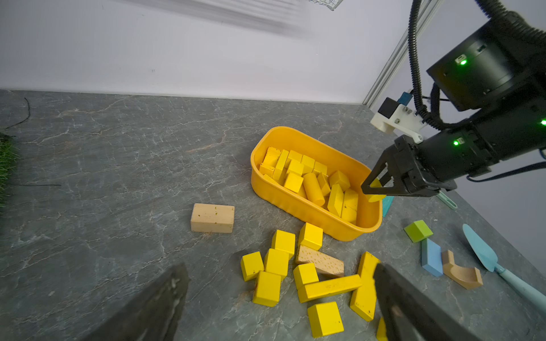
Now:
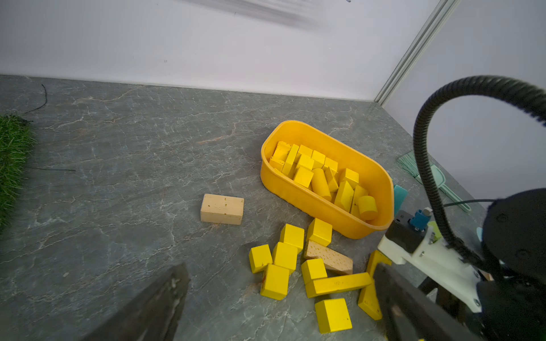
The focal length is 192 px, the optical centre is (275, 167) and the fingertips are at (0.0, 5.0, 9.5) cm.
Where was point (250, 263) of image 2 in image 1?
[242, 271]
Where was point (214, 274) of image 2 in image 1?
[205, 284]
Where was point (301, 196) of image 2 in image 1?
[291, 202]
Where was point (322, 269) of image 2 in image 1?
[313, 273]
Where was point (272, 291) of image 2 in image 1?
[264, 298]
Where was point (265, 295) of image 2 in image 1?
[257, 303]
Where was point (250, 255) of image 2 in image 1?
[242, 263]
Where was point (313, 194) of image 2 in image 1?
[302, 199]
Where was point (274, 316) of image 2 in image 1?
[267, 323]
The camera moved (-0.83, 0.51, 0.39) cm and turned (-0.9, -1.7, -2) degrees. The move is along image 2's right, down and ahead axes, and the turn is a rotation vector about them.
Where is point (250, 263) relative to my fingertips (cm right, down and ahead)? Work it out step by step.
Same point in image 1: (242, 271)
Lens distortion: small
Corrected for the turn = (242, 271) rotated by (0.9, 1.7, 2) degrees = (245, 266)
Disparity in x = 245 - 250 = -5 px, too small to triangulate
Estimated depth ≈ 26.8 cm
Right of the camera ≈ -3.5 cm
Down from the camera ≈ 12.5 cm
Offset = (right, down, depth) - fingertips = (-3.5, 12.5, 26.8) - (0.0, 5.0, 9.5) = (-3.5, 7.5, 17.3) cm
Between the fingers? no
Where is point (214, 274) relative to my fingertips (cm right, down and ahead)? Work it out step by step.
Same point in image 1: (205, 284)
Lens distortion: small
Corrected for the turn = (205, 284) rotated by (0.9, 1.7, 2) degrees = (208, 276)
Disparity in x = 208 - 214 = -6 px, too small to triangulate
Estimated depth ≈ 25.2 cm
Right of the camera ≈ -8.0 cm
Down from the camera ≈ 13.1 cm
Offset = (right, down, depth) - fingertips = (-8.0, 13.1, 25.2) - (0.0, 5.0, 9.5) = (-8.0, 8.1, 15.7) cm
Between the fingers? no
